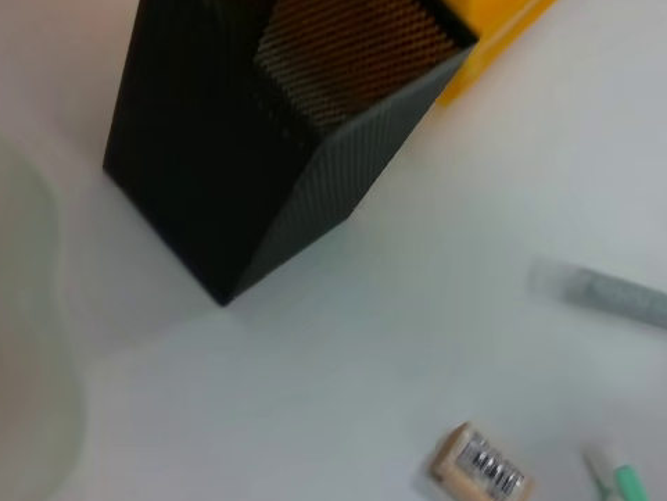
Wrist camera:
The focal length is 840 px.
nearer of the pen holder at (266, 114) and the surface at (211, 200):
the pen holder at (266, 114)
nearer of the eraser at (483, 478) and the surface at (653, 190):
the eraser at (483, 478)
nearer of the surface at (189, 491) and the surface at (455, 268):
the surface at (189, 491)
